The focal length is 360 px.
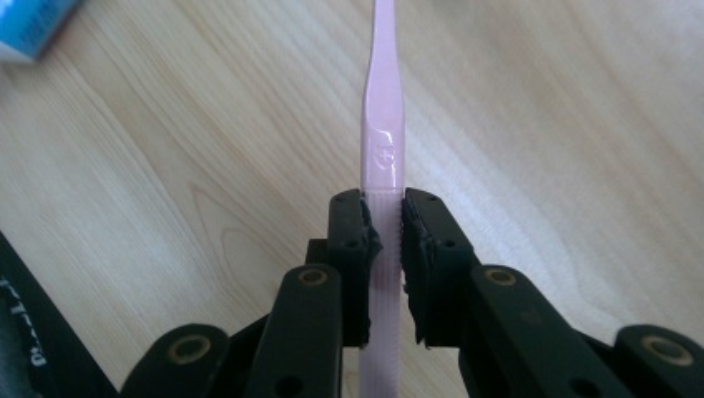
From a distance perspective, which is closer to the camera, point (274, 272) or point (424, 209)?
point (424, 209)

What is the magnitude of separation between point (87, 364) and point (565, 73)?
0.988 feet

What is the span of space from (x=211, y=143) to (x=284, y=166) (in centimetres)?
4.3

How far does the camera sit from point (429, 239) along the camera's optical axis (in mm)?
80

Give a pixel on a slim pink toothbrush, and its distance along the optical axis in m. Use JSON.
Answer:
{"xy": [382, 141], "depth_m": 0.095}

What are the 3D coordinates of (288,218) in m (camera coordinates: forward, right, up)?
(0.193, -0.034, -0.010)

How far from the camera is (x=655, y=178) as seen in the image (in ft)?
0.61

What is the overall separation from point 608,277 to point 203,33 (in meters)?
0.25

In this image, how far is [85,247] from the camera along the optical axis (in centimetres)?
19.7

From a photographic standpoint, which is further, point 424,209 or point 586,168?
point 586,168

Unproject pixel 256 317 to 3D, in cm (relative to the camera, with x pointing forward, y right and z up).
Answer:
(19.2, -5.0, -6.3)

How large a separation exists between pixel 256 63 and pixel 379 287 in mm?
153

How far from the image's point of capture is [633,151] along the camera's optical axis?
0.19 metres

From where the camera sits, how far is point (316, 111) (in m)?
0.20

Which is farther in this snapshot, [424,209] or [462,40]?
[462,40]

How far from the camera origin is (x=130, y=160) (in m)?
0.20

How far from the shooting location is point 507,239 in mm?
188

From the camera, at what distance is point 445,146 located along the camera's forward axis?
192 millimetres
